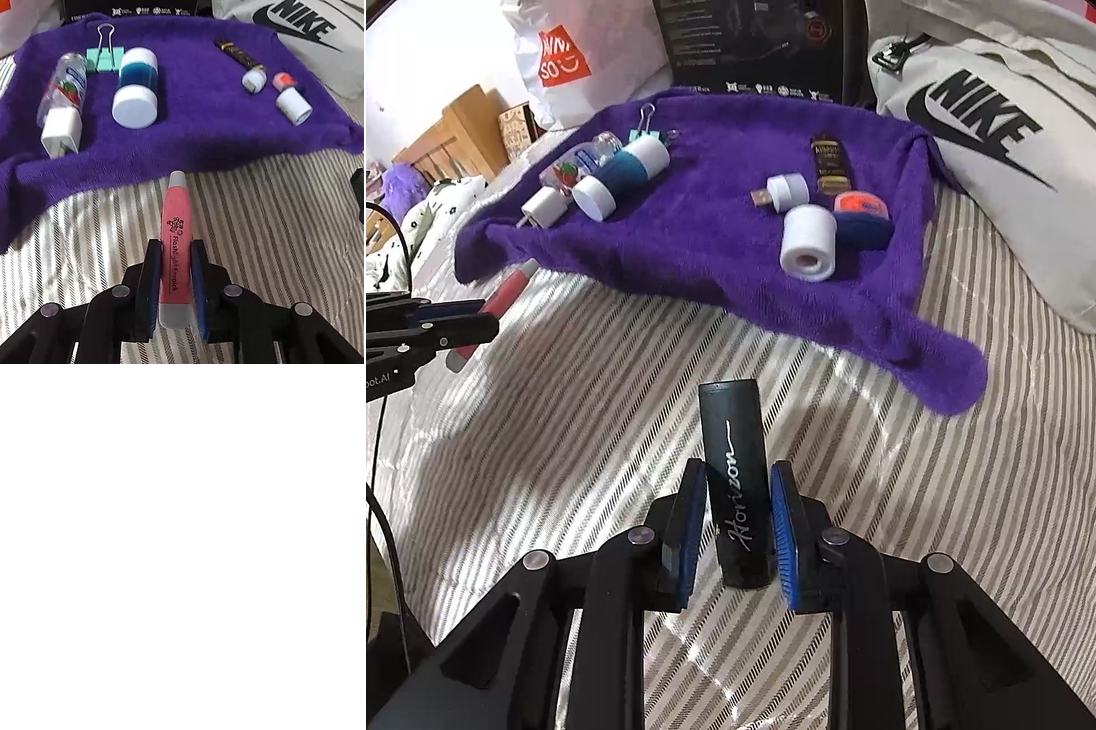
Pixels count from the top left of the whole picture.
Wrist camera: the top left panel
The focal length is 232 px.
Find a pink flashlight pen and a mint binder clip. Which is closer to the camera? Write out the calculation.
Pink flashlight pen: at (176, 226), depth ≈ 12.1 cm
Mint binder clip: at (104, 58), depth ≈ 21.1 cm
Comparison: 12.1 < 21.1
Answer: pink flashlight pen
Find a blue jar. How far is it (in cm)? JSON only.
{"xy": [137, 91], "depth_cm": 16.2}
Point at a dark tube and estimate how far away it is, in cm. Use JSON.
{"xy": [235, 52], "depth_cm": 25.5}
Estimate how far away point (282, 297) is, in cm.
14.5
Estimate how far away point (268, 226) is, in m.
0.170
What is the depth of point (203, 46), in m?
0.266
